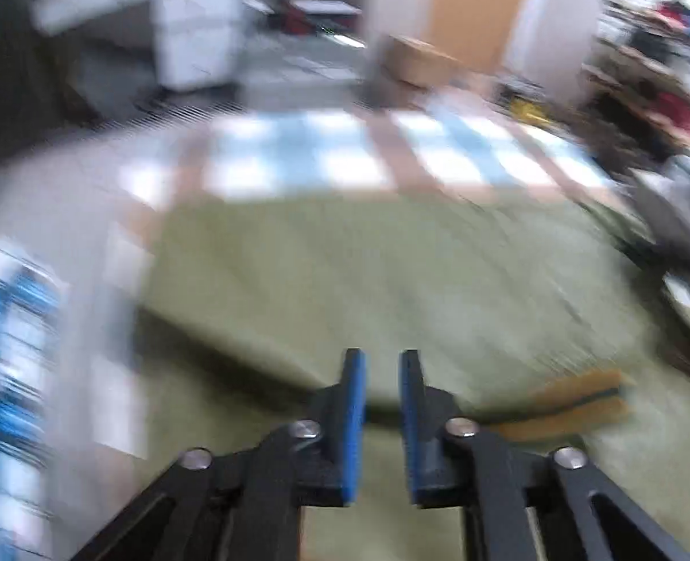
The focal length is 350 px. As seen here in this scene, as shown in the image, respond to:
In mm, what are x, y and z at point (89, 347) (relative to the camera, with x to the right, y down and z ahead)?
(-163, 43, 178)

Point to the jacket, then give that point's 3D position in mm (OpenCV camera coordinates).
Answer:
(380, 272), at (25, -6, 244)

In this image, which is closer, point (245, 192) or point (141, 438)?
point (141, 438)

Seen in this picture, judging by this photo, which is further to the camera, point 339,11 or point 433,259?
point 339,11

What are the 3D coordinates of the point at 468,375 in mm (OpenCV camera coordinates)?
(75, 60, 204)

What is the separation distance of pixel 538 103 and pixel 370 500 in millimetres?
1836

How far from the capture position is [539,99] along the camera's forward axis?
4.740 ft

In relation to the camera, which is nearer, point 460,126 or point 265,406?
point 265,406

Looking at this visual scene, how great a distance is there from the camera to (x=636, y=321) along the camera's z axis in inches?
9.63

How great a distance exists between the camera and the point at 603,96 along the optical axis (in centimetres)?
109.3

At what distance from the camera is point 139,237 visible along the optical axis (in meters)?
0.268

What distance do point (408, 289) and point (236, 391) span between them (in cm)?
13.2

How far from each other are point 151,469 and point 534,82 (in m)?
2.292

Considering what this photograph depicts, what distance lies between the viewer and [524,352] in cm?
21.6

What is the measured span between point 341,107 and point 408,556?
1373 millimetres

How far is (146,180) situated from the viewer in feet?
1.055

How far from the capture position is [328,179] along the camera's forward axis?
358 millimetres

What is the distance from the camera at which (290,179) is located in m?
0.351
